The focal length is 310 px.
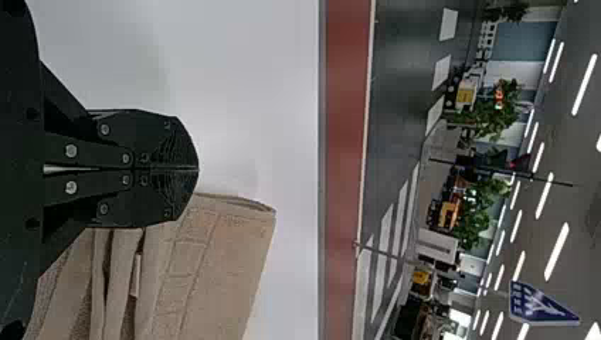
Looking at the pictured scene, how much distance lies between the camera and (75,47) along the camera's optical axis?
191 mm

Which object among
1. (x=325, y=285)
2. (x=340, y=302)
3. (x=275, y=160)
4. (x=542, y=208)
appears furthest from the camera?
(x=542, y=208)

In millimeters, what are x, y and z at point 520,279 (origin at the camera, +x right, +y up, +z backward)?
(5760, -2909, -7944)

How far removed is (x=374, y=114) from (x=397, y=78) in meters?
0.841

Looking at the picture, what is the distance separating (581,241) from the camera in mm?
4827

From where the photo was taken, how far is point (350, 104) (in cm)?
271.7

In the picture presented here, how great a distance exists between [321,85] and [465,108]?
7.352 meters

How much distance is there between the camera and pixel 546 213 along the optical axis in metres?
7.055

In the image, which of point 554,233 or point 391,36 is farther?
point 554,233

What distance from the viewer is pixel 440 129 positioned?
7743mm

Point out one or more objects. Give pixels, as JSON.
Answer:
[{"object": "towel", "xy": [227, 261]}]

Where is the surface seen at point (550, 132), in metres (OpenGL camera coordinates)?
(7.064, 1.027, -8.582)

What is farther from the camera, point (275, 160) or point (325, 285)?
point (325, 285)

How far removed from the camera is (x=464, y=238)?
9.843m

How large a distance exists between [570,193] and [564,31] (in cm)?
731.6

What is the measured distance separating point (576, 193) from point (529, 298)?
410.2cm

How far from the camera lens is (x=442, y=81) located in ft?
23.936

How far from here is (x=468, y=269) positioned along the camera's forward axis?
44.642 ft
